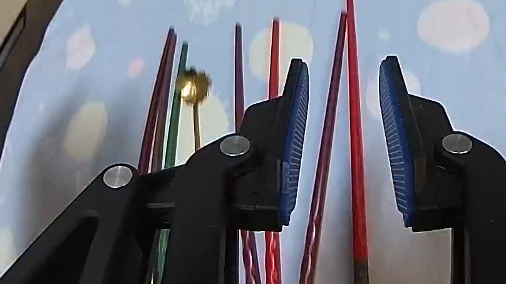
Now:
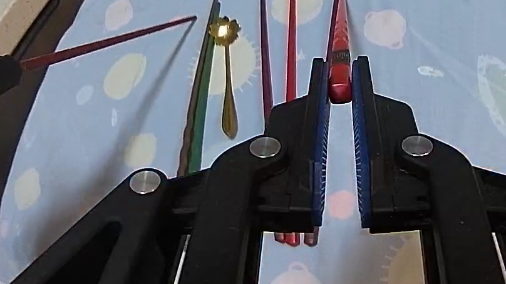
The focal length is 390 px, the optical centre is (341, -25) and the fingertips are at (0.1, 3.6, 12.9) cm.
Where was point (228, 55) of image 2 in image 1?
[197, 119]
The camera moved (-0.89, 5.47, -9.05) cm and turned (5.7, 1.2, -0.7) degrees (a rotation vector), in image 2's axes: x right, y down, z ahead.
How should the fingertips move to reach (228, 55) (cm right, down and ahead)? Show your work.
In image 1: (197, 119)
Lens distortion: too large to triangulate
Depth by eye ≈ 32.4 cm
Right of the camera ≈ -9.9 cm
Down from the camera ≈ 6.9 cm
Offset = (right, down, depth) - fingertips = (-9.9, 6.9, 32.4) - (0.1, 3.6, 12.9) = (-10.0, 3.3, 19.5) cm
Between the fingers? no
